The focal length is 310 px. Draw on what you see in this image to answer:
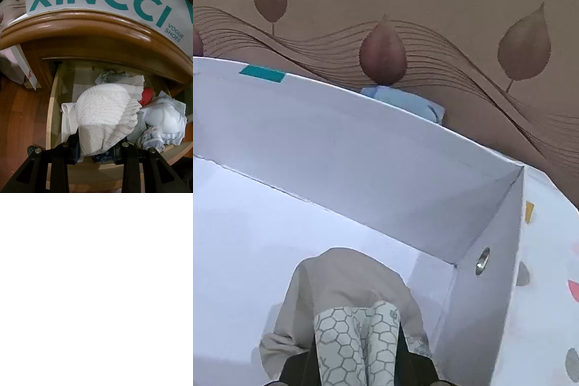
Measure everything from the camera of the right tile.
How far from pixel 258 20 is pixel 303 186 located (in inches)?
10.30

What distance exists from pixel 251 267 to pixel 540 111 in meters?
0.34

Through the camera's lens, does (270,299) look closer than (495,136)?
Yes

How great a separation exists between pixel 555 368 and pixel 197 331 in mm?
283

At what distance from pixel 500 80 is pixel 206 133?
311 millimetres

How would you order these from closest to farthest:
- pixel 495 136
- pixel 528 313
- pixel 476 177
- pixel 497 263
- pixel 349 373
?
pixel 349 373 < pixel 497 263 < pixel 476 177 < pixel 528 313 < pixel 495 136

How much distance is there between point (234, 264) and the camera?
21.8 cm

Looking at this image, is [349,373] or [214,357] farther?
[214,357]

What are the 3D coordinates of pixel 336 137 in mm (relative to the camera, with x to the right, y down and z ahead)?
(-34, -39, 217)

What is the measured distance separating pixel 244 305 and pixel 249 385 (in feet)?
0.19

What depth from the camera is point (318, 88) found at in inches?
7.72

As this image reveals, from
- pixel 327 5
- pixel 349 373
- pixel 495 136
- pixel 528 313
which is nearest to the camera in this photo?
pixel 349 373

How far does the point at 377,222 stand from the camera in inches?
10.17

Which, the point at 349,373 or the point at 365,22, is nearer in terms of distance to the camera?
the point at 349,373

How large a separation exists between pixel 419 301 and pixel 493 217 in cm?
8.5

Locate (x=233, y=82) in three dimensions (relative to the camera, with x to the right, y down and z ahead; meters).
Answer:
(-0.114, -0.090, 0.213)

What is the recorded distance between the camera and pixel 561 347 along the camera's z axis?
0.22 metres

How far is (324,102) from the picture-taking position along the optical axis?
0.661 feet

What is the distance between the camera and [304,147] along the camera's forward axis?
0.761 ft

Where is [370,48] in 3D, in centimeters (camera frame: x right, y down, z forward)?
(-1.6, -17.8, 35.6)

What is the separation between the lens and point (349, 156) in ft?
0.73

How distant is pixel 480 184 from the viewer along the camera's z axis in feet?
0.65

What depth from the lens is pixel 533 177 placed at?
0.36 m
